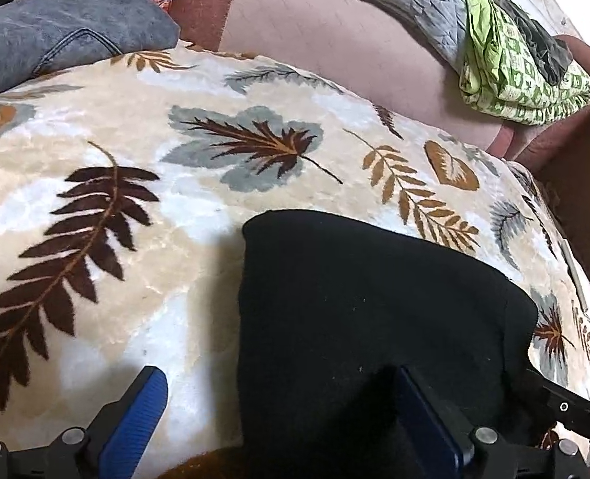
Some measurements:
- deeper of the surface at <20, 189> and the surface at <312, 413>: The surface at <20, 189>.
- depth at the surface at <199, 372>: 13.1 cm.
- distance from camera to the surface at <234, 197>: 20.9 cm.
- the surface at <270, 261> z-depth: 13.8 cm.
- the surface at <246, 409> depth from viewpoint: 10.7 cm.
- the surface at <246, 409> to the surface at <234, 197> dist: 13.7 cm.
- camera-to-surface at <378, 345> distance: 11.9 cm.
